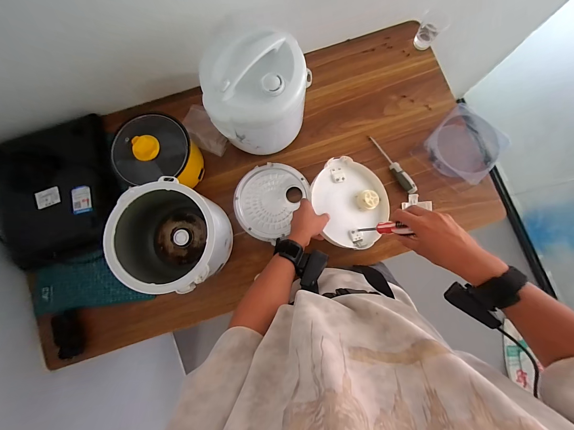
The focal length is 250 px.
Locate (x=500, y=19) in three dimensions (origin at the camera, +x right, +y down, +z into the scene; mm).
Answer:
(947, -866, 1107)

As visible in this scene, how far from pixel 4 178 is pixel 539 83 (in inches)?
77.86

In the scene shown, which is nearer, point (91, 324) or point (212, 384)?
point (212, 384)

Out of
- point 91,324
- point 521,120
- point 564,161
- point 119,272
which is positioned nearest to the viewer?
point 119,272

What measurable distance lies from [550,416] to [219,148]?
709mm

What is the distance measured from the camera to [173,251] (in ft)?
1.831

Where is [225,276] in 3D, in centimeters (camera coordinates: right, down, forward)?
(-14.9, 14.9, 60.7)

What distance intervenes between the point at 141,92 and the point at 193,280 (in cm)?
63.3

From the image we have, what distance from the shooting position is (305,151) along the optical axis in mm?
652

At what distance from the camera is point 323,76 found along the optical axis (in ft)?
2.239

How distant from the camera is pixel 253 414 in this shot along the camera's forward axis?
230mm

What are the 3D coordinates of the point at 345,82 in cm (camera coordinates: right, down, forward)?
(16.2, -36.7, 68.9)

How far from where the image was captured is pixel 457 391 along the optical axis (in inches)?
8.12

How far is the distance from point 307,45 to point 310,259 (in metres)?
0.603

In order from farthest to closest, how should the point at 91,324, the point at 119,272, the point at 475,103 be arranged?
1. the point at 475,103
2. the point at 91,324
3. the point at 119,272

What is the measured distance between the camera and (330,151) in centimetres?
65.9

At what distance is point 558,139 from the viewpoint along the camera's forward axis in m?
1.100

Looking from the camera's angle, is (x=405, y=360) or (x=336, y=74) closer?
(x=405, y=360)

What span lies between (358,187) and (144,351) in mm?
806

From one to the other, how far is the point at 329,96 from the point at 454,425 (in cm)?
68.3

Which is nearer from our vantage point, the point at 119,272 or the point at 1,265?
the point at 119,272

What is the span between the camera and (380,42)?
2.335ft

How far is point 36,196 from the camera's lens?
0.604 meters
